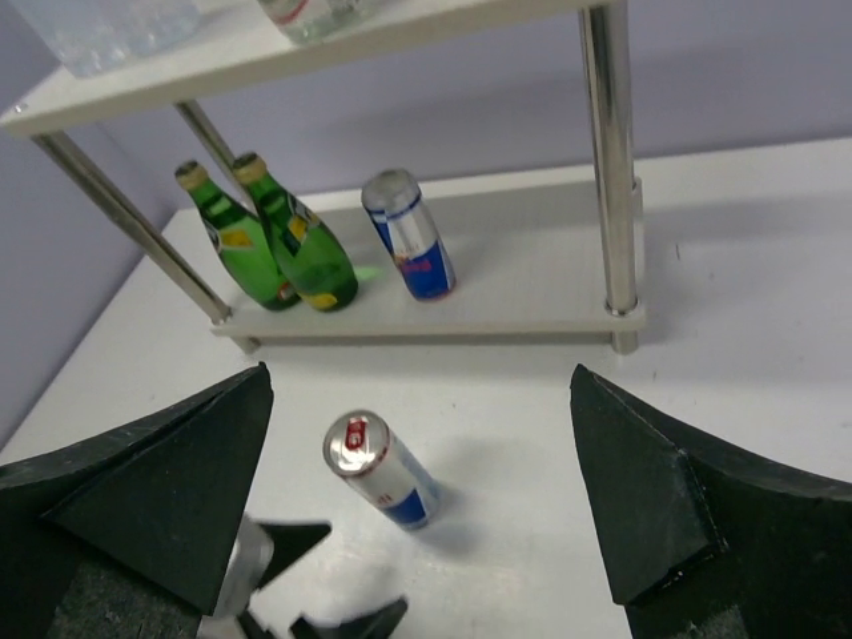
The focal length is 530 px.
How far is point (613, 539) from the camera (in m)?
0.112
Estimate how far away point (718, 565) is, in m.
0.070
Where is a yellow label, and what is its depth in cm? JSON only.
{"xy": [324, 300], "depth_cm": 55.8}
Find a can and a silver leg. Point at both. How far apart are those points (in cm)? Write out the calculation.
Can: pixel (365, 453), depth ≈ 37.8 cm
Silver leg: pixel (602, 23), depth ≈ 27.6 cm
Difference across the image ≈ 29.1 cm
Depth difference = 37.8 − 27.6 = 10.2 cm
Distance = √(difference across the image² + depth difference²) = √(29.1² + 10.2²) = 30.8 cm
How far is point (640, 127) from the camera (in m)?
0.647
